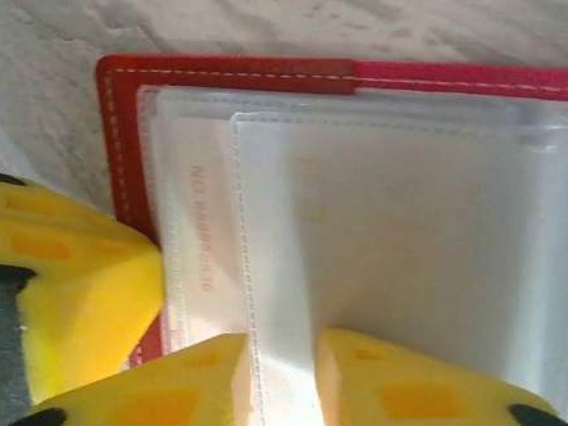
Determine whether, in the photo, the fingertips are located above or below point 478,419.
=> Above.
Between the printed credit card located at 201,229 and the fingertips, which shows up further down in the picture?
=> The fingertips.
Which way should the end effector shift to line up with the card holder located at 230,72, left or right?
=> Left.
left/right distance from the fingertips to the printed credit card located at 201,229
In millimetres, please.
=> 18 millimetres to the left.
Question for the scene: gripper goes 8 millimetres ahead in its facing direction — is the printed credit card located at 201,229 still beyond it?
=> Yes.
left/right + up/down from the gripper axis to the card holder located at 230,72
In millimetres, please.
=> 11 millimetres to the left / 47 millimetres up.
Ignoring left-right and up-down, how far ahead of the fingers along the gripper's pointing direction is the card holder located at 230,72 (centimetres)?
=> 2.4 centimetres.
